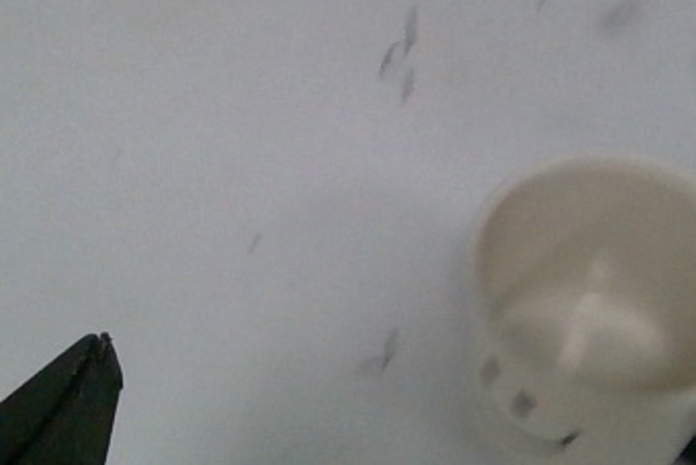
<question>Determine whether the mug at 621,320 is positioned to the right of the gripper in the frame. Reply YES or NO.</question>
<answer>YES</answer>
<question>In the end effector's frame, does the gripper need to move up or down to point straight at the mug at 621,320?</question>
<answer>down</answer>
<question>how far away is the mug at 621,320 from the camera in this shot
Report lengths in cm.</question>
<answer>33.8 cm</answer>
